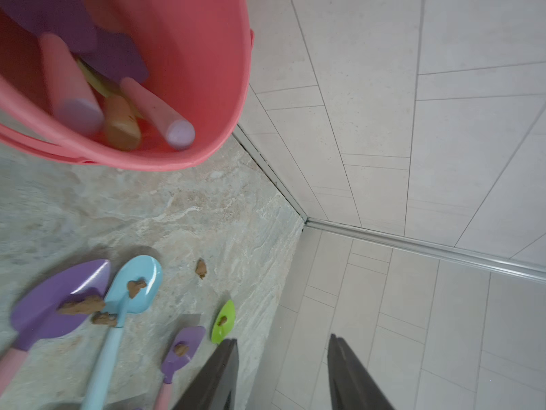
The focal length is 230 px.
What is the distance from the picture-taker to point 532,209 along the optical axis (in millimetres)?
383

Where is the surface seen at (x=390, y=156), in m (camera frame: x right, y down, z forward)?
(0.218, -0.083, 0.417)

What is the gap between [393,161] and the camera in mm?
426

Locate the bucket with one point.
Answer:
[207,71]

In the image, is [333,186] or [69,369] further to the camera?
[333,186]

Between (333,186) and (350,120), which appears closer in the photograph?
(350,120)

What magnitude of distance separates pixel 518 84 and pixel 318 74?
0.740ft

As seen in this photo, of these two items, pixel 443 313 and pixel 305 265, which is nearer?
pixel 443 313

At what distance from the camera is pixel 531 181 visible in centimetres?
33.5

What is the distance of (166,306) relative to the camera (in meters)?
0.407

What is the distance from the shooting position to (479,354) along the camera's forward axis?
546 mm

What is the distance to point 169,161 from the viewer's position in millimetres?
182

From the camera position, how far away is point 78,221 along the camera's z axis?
0.287m

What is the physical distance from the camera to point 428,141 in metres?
0.351

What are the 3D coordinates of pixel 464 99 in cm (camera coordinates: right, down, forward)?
(23.7, -12.2, 27.5)

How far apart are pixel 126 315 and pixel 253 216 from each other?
30.8cm

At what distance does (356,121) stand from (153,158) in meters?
0.318

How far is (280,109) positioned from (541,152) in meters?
0.384
